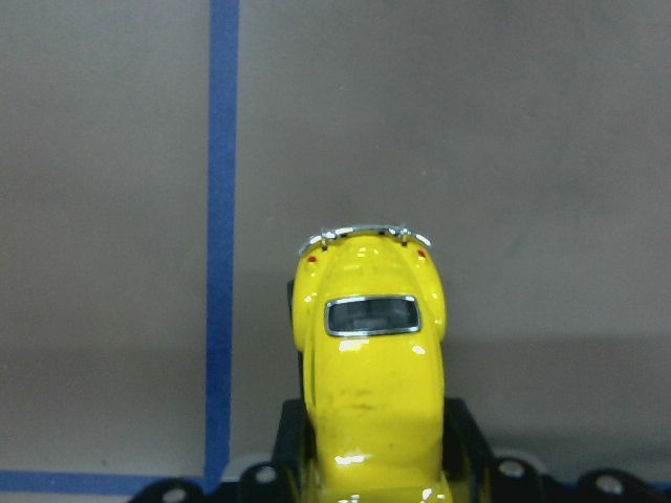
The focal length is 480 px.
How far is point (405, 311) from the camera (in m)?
0.136
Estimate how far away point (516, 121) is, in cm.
18.2
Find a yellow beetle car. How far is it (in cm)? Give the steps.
Location: (369, 314)
Edge pixels: (302, 366), (441, 363)
Size in pixels = √((441 - 302)² + (366 - 363)²) = 139 px
Actual size ≈ 4.0 cm
Depth = focal length · actual size / size in pixels = 480 · 4.0 / 139 = 13.8 cm
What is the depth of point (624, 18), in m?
0.177
